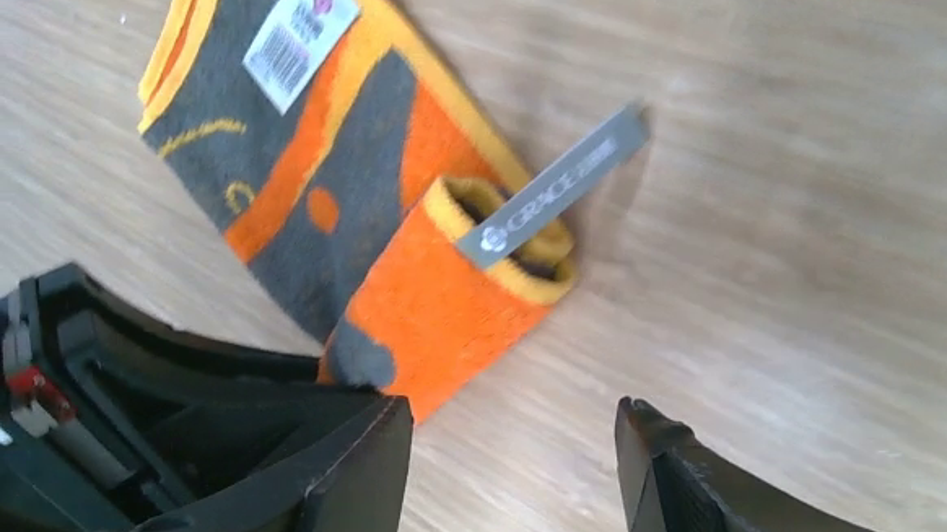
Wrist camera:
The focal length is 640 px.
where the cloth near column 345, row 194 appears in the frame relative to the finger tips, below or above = above
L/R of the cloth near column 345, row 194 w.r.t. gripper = left
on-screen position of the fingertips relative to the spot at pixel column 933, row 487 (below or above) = above
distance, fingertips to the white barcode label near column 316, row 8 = 17.6cm
